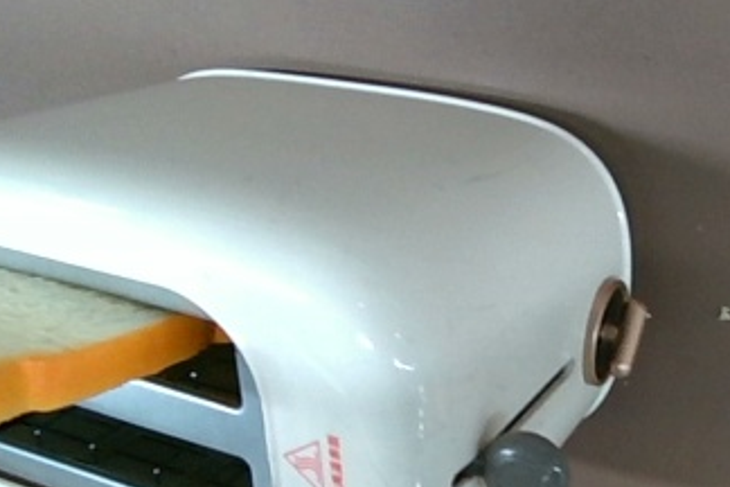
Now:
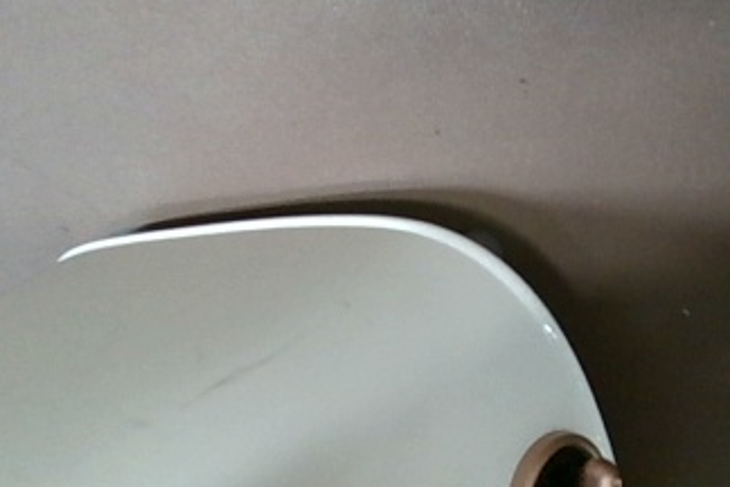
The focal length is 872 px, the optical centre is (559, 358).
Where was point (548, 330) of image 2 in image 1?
[620, 215]
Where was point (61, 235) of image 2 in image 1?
[169, 55]
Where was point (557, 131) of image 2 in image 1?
[657, 95]
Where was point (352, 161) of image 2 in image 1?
[492, 72]
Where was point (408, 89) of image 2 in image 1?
[560, 38]
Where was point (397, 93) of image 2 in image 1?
[550, 38]
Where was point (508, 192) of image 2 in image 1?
[605, 124]
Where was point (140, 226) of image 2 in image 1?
[263, 70]
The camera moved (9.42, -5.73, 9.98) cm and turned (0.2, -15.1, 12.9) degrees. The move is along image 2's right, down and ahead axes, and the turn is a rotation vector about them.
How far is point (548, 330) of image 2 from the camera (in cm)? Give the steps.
Same point in image 1: (620, 215)
Lens distortion: small
Corrected for the turn = (620, 215) rotated by (-0.2, 15.1, -12.9) degrees = (823, 174)
Parallax in x = 823 - 548 = 275 px
Pixels from centre = 823 - 559 = 264 px
Depth = (focal length · move right - pixels from centre · move ahead) / parallax = (872 · 9.42 - 264 · 9.98) / 275 = (8214.24 - 2634.72) / 275 = 5579.52 / 275 = 20.3 cm
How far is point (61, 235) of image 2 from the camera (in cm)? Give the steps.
Same point in image 1: (169, 55)
Lens distortion: small
Corrected for the turn = (169, 55) rotated by (-0.2, 15.1, -12.9) degrees = (369, 146)
Parallax in x = 369 - 61 = 308 px
Pixels from centre = 369 - 559 = -190 px
Depth = (focal length · move right - pixels from centre · move ahead) / parallax = (872 · 9.42 - (-190) · 9.98) / 308 = (8214.24 - (-1896.2)) / 308 = 10110.44 / 308 = 32.8 cm
